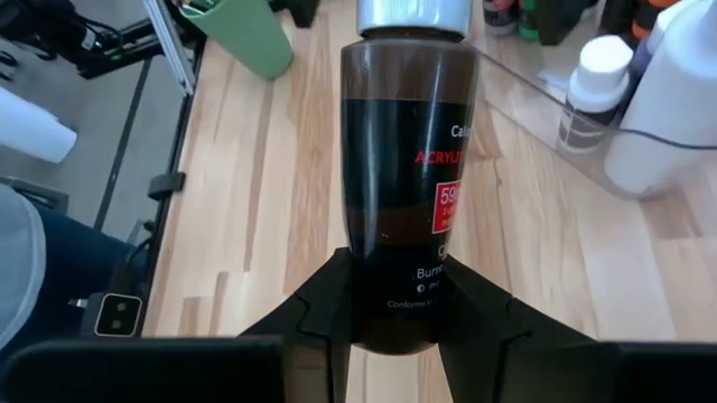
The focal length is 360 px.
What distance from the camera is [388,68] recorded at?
0.074 metres

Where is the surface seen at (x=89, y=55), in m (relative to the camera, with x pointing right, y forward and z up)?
(-0.472, 0.628, 0.258)

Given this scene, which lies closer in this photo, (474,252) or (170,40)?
(474,252)

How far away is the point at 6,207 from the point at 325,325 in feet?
2.969

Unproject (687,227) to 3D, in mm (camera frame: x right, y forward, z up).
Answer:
(234, 257, -18)

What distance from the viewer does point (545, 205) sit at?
29.8 cm

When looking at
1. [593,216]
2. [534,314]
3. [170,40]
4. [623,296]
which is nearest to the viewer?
[534,314]

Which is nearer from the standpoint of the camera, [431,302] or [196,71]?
[431,302]

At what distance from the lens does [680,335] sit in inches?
9.37

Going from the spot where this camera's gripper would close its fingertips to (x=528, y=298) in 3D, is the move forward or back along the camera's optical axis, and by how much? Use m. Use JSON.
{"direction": "forward", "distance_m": 0.170}

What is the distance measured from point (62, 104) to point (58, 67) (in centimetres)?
45.7

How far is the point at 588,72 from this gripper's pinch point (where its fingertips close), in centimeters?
19.6

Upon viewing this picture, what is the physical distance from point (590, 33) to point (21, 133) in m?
2.706

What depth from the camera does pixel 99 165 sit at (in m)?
2.043

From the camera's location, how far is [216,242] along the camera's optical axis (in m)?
0.418

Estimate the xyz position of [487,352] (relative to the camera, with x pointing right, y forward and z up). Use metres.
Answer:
(0.023, 0.065, -0.027)

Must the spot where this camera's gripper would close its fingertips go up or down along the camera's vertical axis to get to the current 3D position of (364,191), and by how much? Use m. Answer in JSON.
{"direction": "up", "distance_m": 0.021}

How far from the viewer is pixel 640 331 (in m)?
0.247

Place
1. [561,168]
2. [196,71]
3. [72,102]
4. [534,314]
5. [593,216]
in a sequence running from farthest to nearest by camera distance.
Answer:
[72,102] → [196,71] → [561,168] → [593,216] → [534,314]

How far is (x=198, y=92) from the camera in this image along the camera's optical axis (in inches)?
20.94

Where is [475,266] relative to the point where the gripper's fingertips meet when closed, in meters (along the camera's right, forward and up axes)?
(0.086, 0.193, -0.035)

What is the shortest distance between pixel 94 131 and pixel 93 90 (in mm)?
396

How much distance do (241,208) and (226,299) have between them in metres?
0.103

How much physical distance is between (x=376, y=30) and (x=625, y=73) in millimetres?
220

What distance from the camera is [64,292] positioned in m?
0.761

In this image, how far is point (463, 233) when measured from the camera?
0.316 metres

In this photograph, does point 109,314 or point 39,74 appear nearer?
point 109,314
